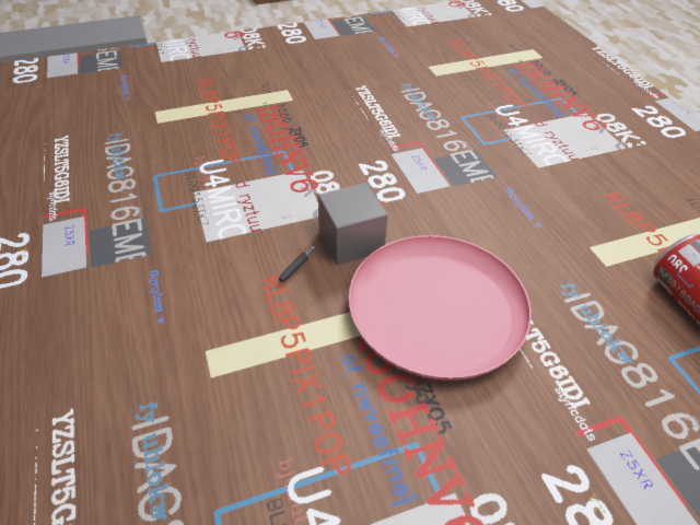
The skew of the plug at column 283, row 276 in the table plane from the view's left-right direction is 56°.
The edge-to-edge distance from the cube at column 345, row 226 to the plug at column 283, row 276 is 1.1 centimeters.
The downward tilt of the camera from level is 47°.
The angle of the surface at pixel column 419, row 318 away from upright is 90°.
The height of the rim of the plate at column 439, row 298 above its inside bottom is 1.3 centimeters.
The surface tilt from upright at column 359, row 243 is 0°.
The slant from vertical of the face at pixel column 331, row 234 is 0°.
